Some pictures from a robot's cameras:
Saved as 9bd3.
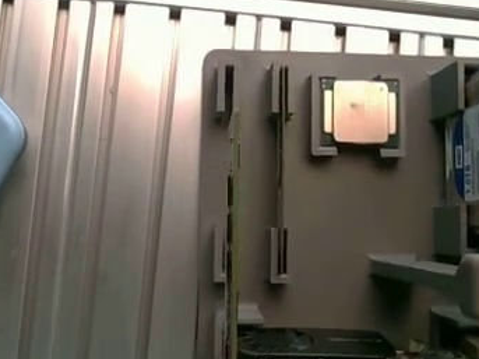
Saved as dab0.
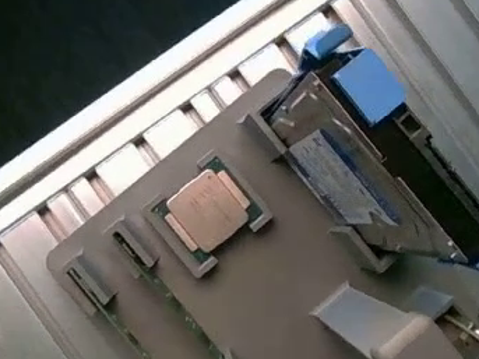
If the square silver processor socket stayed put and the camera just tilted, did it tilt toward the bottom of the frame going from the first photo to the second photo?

no

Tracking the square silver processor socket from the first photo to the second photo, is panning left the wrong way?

no

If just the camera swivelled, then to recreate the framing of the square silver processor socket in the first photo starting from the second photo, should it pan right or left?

left

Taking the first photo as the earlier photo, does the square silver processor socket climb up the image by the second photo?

no

